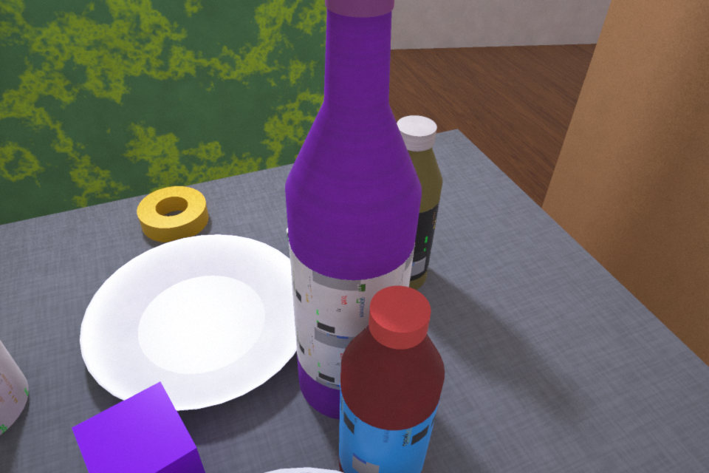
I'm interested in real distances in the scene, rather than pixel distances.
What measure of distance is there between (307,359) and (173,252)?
0.666 ft

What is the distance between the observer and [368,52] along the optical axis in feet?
0.77

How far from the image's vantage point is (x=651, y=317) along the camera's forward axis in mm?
478

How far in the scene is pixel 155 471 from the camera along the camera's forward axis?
0.31 meters

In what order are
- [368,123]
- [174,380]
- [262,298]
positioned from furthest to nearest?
[262,298] > [174,380] > [368,123]

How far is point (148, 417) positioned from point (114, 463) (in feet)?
0.10

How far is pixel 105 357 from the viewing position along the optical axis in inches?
16.29

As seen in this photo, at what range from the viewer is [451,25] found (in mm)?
2841

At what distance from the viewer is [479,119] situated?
2.36 m

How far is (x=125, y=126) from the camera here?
85.3 centimetres

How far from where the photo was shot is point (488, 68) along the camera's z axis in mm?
2745

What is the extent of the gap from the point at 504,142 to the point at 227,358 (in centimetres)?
199.8

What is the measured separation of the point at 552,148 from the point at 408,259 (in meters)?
2.08

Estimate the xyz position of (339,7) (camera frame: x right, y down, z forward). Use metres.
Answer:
(-0.006, -0.095, 0.223)

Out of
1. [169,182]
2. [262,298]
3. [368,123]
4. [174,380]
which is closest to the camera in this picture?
[368,123]

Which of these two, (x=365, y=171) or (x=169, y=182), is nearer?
(x=365, y=171)

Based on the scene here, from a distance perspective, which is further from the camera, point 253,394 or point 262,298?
point 262,298

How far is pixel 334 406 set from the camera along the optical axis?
386 millimetres

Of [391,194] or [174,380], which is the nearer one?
[391,194]

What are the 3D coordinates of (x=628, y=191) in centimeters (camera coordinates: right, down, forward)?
(71.0, -11.8, 139.6)

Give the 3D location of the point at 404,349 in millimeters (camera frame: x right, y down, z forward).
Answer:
(25, 56, 266)

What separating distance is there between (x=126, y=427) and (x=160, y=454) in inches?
1.17

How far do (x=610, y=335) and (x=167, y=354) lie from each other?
1.215 ft
